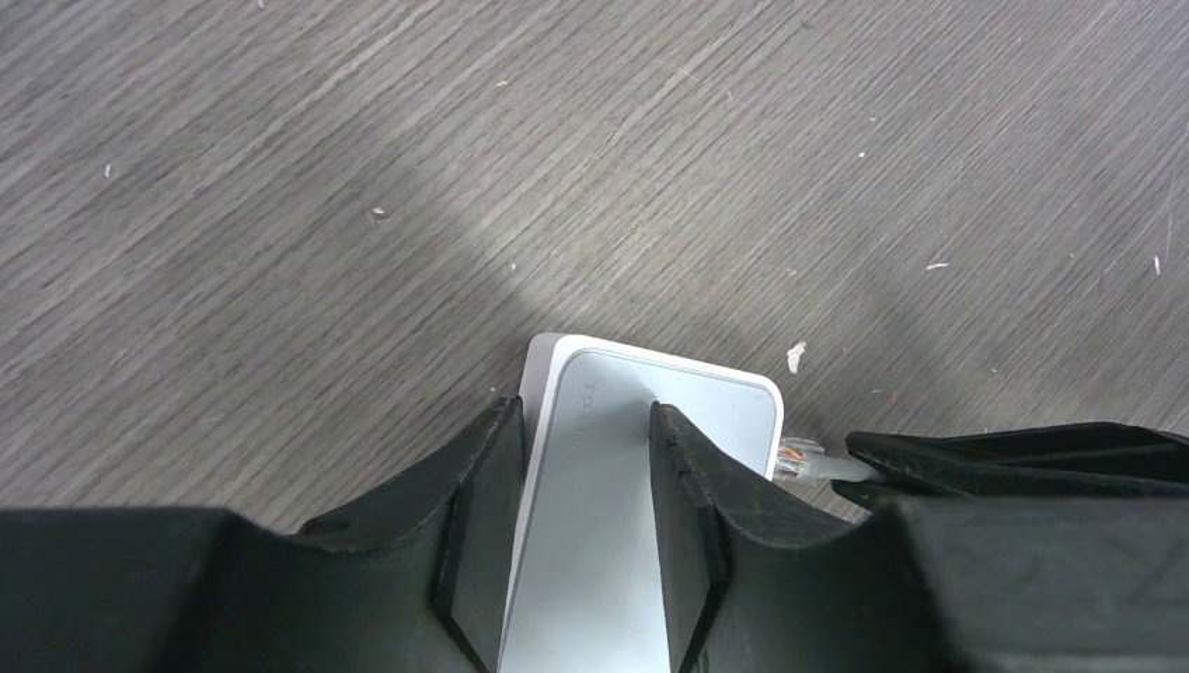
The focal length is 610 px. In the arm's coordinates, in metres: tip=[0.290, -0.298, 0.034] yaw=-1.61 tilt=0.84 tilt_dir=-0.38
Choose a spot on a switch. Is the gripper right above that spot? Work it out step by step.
Switch: at (619, 478)
Where the gripper would land: (584, 412)
Gap right in the picture ≈ 0.006 m
Gap up in the picture ≈ -0.015 m
Picture right, in the arm's axes = (cos(yaw), sin(yaw)) = (cos(-1.61), sin(-1.61)) = (-0.039, -0.999)
Picture up, in the arm's axes = (-sin(yaw), cos(yaw)) = (0.999, -0.039)
Move = gap right * picture right + gap up * picture up = 0.006 * (-0.039, -0.999) + (-0.015) * (0.999, -0.039) = (-0.015, -0.005) m
New position = tip + move = (0.290, -0.298) + (-0.015, -0.005) = (0.275, -0.303) m
Distance to move = sqrt((-0.015)^2 + (-0.005)^2) = 0.016 m
Lined up (within 0.02 m)? 0.016 < 0.02, so yes
